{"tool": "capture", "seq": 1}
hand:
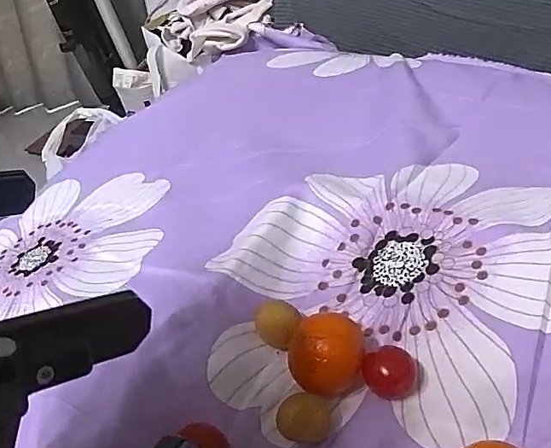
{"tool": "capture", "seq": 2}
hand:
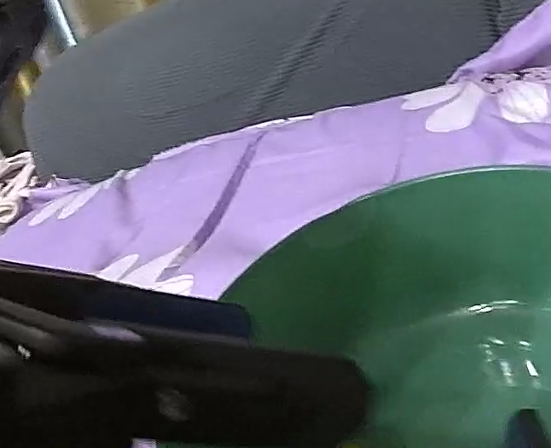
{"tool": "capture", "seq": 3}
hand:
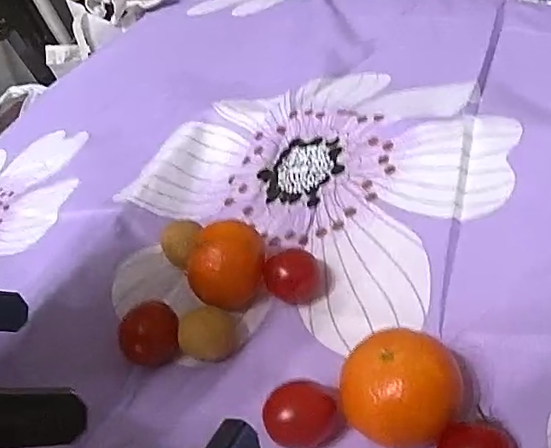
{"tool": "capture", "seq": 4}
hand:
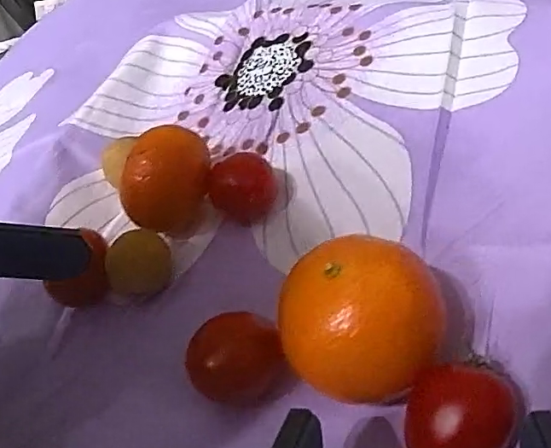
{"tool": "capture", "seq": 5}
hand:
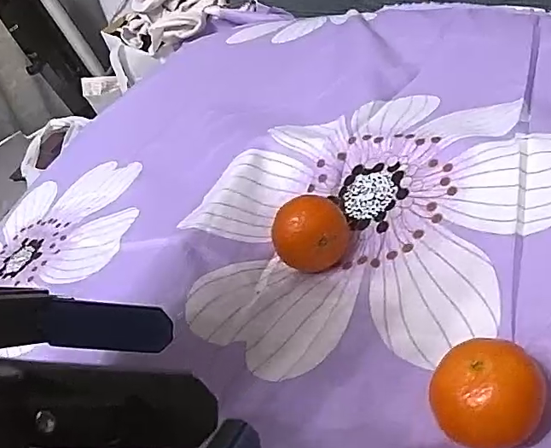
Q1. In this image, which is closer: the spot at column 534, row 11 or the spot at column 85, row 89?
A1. That's the spot at column 534, row 11.

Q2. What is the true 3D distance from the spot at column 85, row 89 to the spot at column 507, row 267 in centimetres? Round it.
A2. The distance is about 104 centimetres.

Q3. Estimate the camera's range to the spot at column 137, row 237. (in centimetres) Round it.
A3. It's about 37 centimetres away.

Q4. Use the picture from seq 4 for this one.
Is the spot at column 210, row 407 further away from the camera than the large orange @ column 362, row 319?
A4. yes

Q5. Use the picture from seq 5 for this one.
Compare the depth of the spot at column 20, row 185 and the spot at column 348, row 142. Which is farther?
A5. My answer is the spot at column 20, row 185.

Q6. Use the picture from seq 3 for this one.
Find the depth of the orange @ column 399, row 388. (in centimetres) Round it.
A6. Estimated at 17 centimetres.

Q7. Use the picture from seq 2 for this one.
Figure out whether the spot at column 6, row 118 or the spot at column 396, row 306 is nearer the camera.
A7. I'd say the spot at column 396, row 306.

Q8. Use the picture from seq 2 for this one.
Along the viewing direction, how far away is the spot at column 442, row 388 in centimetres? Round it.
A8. 22 centimetres, roughly.

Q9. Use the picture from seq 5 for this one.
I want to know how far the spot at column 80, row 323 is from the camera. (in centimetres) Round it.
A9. Roughly 20 centimetres.

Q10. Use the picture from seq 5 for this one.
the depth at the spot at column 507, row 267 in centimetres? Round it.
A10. The camera is 24 centimetres from the spot at column 507, row 267.

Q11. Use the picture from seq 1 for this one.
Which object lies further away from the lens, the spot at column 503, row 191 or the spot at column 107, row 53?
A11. The spot at column 107, row 53 is more distant.

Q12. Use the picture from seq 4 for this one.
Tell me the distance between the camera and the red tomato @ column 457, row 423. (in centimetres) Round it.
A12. It's about 11 centimetres away.

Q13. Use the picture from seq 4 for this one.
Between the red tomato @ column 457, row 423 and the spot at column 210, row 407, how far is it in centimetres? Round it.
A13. ~8 centimetres

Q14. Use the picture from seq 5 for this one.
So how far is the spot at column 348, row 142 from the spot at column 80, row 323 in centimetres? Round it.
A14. About 21 centimetres.

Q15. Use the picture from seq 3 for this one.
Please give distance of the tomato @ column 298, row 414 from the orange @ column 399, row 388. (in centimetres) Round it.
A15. I get 4 centimetres.

